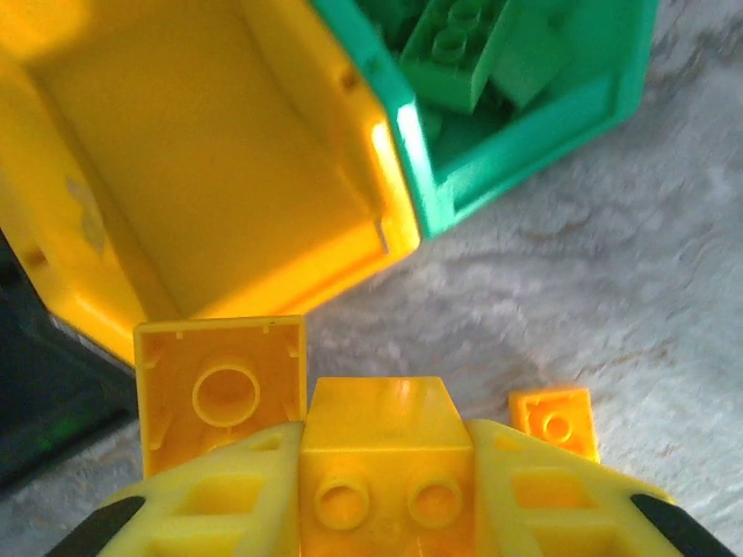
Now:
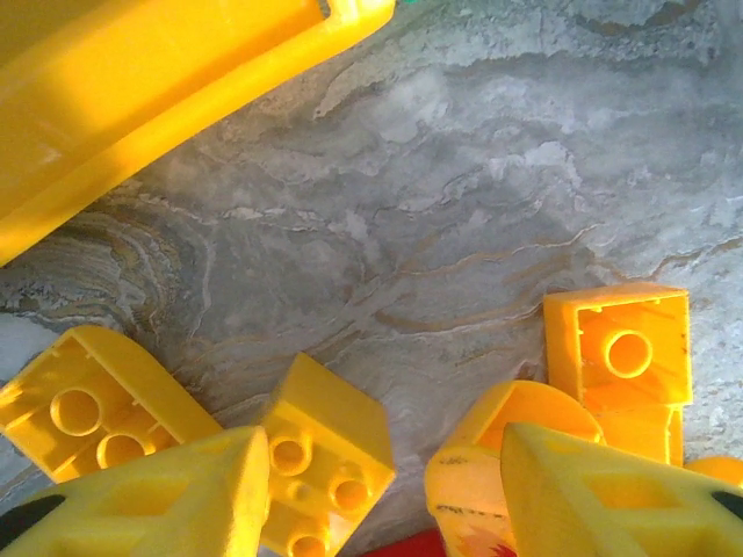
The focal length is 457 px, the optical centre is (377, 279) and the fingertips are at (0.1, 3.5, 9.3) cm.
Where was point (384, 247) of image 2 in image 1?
[411, 363]
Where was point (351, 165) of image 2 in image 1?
[390, 315]
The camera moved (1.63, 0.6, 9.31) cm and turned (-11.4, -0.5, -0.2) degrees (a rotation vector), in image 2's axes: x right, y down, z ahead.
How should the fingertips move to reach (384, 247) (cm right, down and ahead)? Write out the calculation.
Match in image 1: (411, 363)
Lens distortion: small
With the camera's turn undone = (411, 363) rotated by (11.4, 0.5, 0.2) degrees = (414, 271)
Shift in x = 414 − 384 = 30 px
Pixels from centre = 414 − 377 = 37 px
Depth = (focal length × move right − pixels from centre × move ahead) ÷ shift = (457 × 1.63 − 37 × 9.31) ÷ 30 = (744.91 − 344.47) ÷ 30 = 400.44 ÷ 30 = 13.3 cm
Right of the camera = (x − centre x) × depth ÷ focal length = (384 − 377) × 13.3 ÷ 457 = 0.2 cm
Down from the camera = (y − centre y) × depth ÷ focal length = (247 − 279) × 13.3 ÷ 457 = -0.9 cm
Offset = (right, down, depth) − fingertips = (0.2, -0.9, 13.3) − (0.1, 3.5, 9.3) = (0.1, -4.4, 4.0) cm
If I closed now, would that point be between the fingertips? no
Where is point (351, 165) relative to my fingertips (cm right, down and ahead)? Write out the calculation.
Match in image 1: (390, 315)
Lens distortion: small
With the camera's turn undone = (390, 315) rotated by (11.4, 0.5, 0.2) degrees = (394, 224)
Shift in y = 224 − 165 = 59 px
Pixels from centre = 224 − 279 = -55 px
Depth = (focal length × move down − pixels from centre × move ahead) ÷ shift = (457 × 0.6 − (-55) × 9.31) ÷ 59 = (274.2 − (-512.05)) ÷ 59 = 786.25 ÷ 59 = 13.3 cm
Right of the camera = (x − centre x) × depth ÷ focal length = (351 − 377) × 13.3 ÷ 457 = -0.8 cm
Down from the camera = (y − centre y) × depth ÷ focal length = (165 − 279) × 13.3 ÷ 457 = -3.3 cm
Offset = (right, down, depth) − fingertips = (-0.8, -3.3, 13.3) − (0.1, 3.5, 9.3) = (-0.9, -6.8, 4.0) cm
If I closed now, would that point be between the fingertips? no
